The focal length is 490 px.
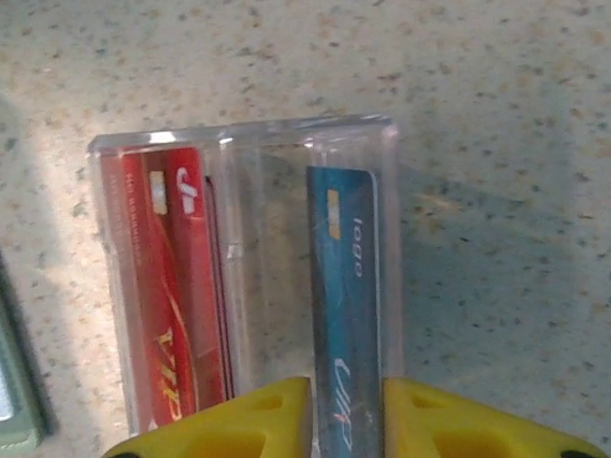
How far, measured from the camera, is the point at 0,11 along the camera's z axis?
16.1 centimetres

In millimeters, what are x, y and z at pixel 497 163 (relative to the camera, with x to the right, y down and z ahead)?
(57, -20, 140)

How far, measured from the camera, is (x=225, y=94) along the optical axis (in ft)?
0.498

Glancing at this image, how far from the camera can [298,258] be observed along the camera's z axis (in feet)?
0.507

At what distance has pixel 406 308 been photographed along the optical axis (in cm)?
15.2

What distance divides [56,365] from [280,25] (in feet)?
0.462

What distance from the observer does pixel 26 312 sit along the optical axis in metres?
0.178

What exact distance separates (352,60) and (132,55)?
6.9cm

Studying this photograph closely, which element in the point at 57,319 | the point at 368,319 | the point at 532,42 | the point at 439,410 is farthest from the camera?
the point at 57,319

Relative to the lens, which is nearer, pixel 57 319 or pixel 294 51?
pixel 294 51

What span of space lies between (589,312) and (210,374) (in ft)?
0.371

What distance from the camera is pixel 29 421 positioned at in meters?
0.179

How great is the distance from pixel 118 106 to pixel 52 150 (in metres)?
0.028

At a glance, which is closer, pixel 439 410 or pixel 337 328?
pixel 439 410

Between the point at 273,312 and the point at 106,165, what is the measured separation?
7.1 centimetres

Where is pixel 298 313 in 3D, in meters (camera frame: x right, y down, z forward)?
(-0.002, 0.027, 0.158)

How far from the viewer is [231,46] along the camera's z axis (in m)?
0.149

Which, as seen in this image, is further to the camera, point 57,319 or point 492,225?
point 57,319

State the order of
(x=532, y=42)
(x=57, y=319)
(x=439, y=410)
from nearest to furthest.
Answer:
(x=439, y=410)
(x=532, y=42)
(x=57, y=319)

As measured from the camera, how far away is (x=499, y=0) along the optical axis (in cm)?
13.2

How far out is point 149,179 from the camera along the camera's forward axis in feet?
0.417

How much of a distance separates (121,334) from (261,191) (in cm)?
6.9

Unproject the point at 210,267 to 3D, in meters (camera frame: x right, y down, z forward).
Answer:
(-0.024, 0.010, 0.125)
